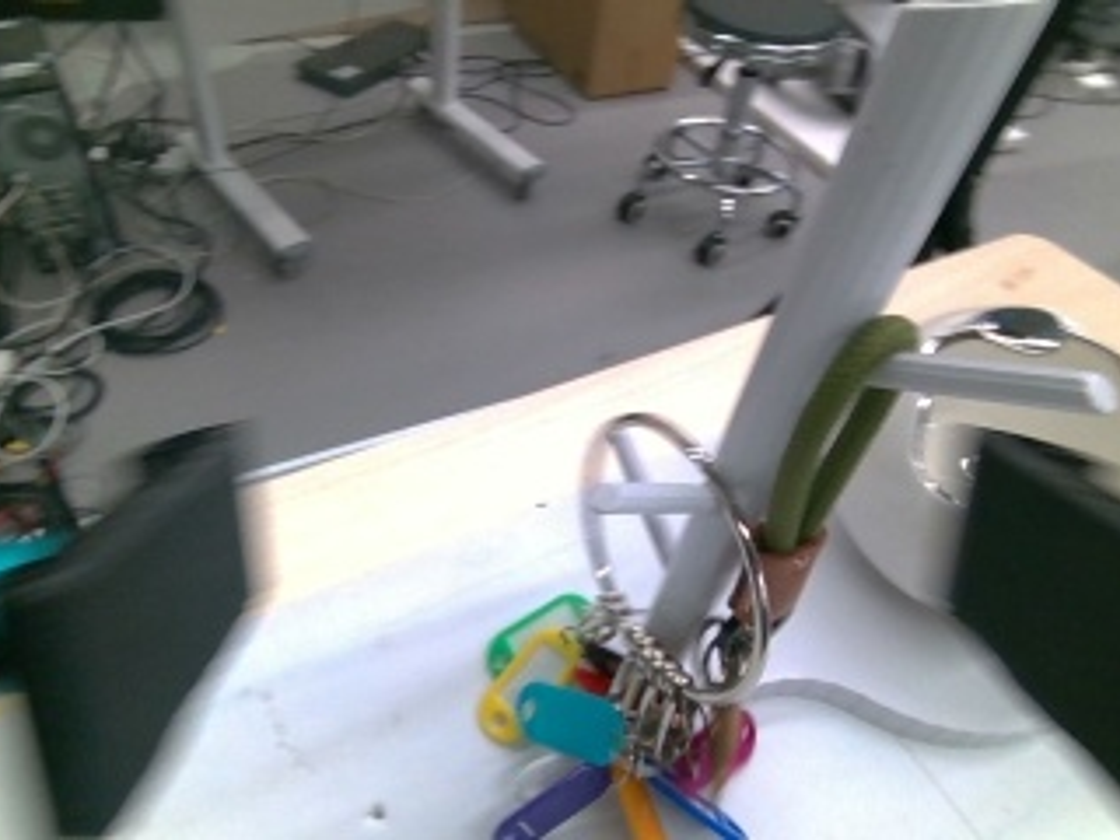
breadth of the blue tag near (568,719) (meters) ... 0.02
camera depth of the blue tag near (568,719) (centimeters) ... 27
